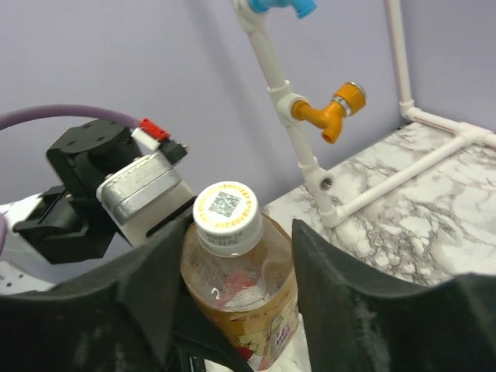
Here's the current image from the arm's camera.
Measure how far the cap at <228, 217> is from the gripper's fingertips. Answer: Looks like 0.6 in.
